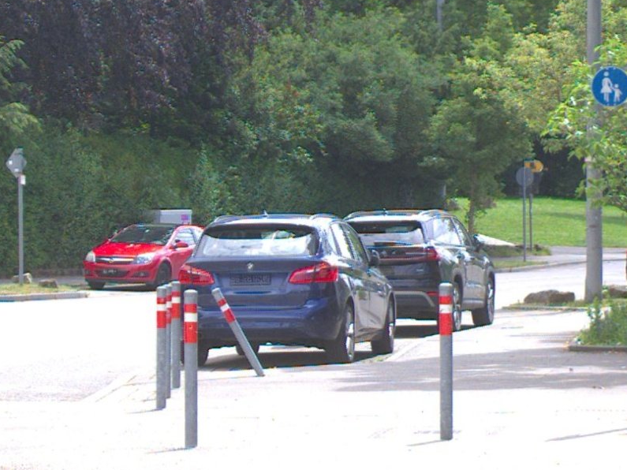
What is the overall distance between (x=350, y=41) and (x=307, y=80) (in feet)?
9.49

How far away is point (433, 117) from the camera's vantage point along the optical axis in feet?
252

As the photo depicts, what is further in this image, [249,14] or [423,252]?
[249,14]

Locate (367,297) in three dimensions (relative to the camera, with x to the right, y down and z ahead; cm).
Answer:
(56, 64, 2772)

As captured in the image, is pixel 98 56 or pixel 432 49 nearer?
pixel 98 56

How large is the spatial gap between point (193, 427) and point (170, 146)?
159 feet

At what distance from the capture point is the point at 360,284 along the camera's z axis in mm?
27500

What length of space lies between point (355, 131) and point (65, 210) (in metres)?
16.1

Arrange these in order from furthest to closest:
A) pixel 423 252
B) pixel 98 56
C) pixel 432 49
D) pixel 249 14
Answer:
pixel 432 49 > pixel 249 14 > pixel 98 56 > pixel 423 252

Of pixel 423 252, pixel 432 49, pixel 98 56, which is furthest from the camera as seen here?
pixel 432 49

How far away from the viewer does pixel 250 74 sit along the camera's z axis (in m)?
70.9

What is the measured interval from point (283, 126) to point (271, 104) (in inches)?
29.2

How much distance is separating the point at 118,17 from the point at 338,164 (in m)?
16.0

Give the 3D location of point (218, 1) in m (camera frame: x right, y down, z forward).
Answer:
(-2.17, -5.31, 61.82)

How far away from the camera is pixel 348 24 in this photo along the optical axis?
77939 millimetres

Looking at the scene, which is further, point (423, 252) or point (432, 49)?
point (432, 49)

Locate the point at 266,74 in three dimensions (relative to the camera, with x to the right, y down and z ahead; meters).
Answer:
(-1.23, -4.23, 71.77)

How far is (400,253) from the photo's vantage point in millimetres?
29594

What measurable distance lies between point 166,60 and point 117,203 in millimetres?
3577

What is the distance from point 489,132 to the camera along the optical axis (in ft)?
246

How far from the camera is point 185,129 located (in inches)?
2771

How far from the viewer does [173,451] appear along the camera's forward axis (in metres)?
16.1

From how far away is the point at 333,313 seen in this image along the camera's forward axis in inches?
1073
